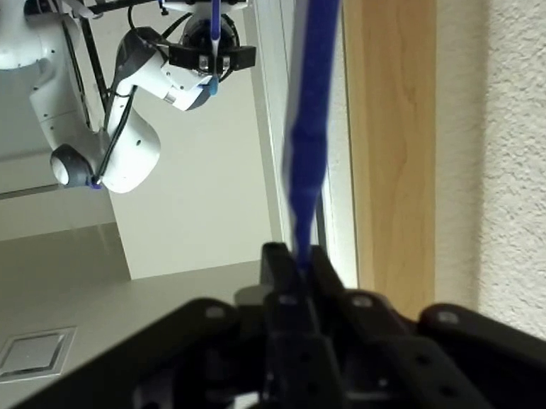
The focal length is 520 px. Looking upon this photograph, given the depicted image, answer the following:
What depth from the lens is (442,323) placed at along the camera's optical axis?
0.402ft

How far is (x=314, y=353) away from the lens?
100 mm

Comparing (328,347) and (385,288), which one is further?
(385,288)

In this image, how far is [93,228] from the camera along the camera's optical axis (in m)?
3.551

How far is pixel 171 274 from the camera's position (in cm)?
285.2

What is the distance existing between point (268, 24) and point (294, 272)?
6.365ft

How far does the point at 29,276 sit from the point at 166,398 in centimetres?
333.0

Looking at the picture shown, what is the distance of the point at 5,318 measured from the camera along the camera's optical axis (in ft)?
8.741

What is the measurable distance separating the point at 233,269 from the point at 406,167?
2.438m

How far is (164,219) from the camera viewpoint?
106.25 inches

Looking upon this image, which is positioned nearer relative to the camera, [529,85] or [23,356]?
[529,85]

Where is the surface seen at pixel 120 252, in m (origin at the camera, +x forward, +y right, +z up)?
(3.180, -0.959, -0.306)

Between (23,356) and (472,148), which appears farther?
(23,356)

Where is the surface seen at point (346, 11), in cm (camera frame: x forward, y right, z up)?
(40.5, 5.4, 14.5)

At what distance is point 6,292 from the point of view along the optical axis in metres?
2.912

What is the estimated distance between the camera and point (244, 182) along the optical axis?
2.633m

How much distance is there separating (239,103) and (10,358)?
1648 millimetres
